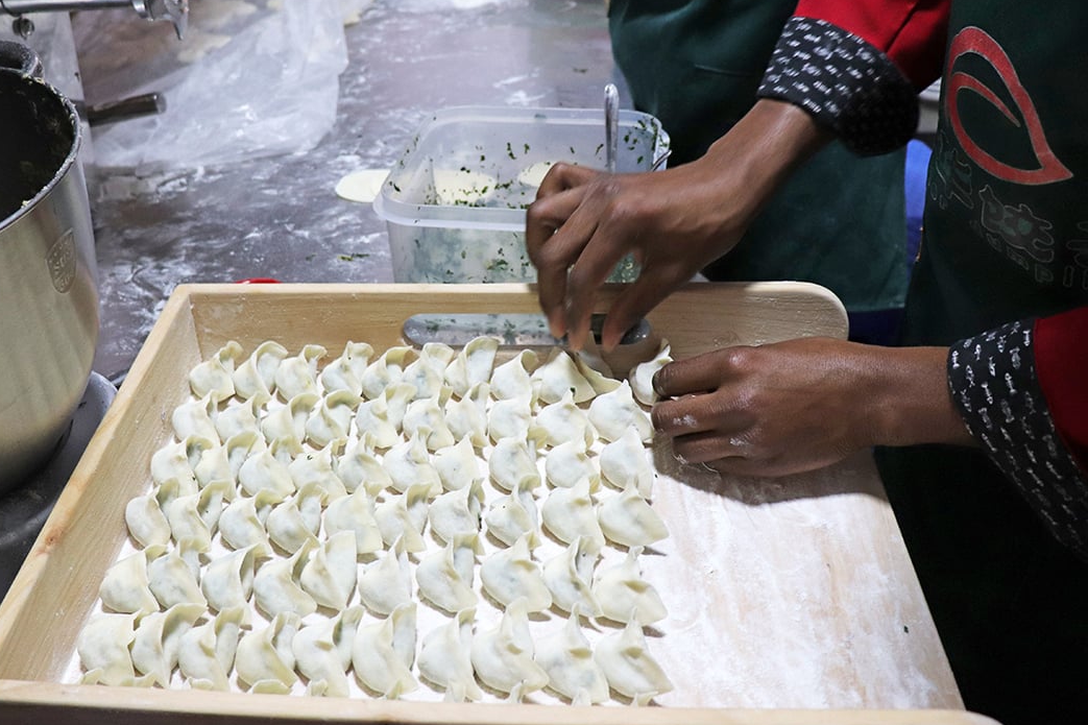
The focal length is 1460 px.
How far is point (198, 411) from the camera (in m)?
0.913
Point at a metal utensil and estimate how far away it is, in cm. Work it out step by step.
Location: (611, 125)
Endpoints: (610, 172), (611, 82)
Size in pixels = sqrt((611 - 610)**2 + (172 - 82)**2) = 90 px
True size ~ 6.3 cm
Depth = focal length * true size / size in pixels = 1460 * 6.3 / 90 = 102.2 cm
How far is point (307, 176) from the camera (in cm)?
139.7
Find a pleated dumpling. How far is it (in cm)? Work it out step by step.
Location: (386, 652)
Endpoints: (379, 693), (397, 606)
Size in pixels = sqrt((397 - 379)**2 + (693 - 606)**2) = 89 px
True size ~ 4.6 cm
Depth = focal length * true size / size in pixels = 1460 * 4.6 / 89 = 75.5 cm
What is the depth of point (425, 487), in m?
0.855
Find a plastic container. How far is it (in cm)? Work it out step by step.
Location: (492, 186)
Endpoints: (389, 237), (646, 114)
Size in pixels = sqrt((646 - 389)**2 + (237 - 114)**2) = 285 px
True size ~ 22.2 cm
Depth = focal length * true size / size in pixels = 1460 * 22.2 / 285 = 113.7 cm
